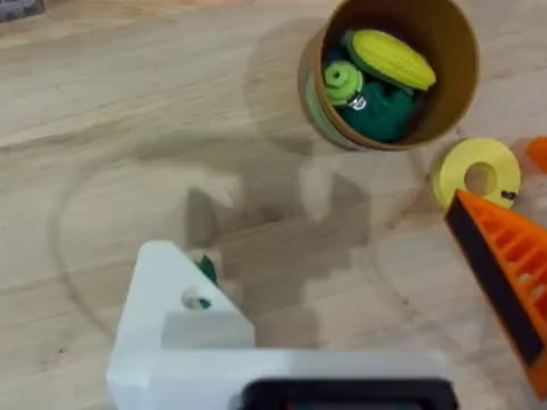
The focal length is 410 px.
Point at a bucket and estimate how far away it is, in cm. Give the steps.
Location: (427, 22)
Opposite edges: (311, 75), (478, 75)
Size in pixels = 478 − 311 = 167 px
Actual size ≈ 15.0 cm
Distance from the camera = focal length × actual size / size in pixels = 410 × 15.0 / 167 = 36.8 cm
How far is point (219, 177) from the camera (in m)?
0.44
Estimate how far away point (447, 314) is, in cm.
44.5
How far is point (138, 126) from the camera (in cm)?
43.3
